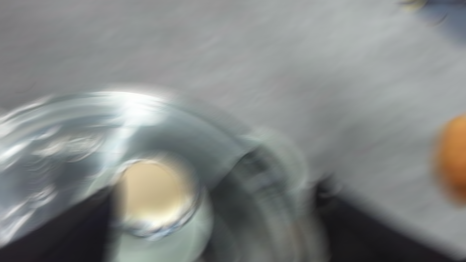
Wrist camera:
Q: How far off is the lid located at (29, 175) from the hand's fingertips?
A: ~20.3 centimeters
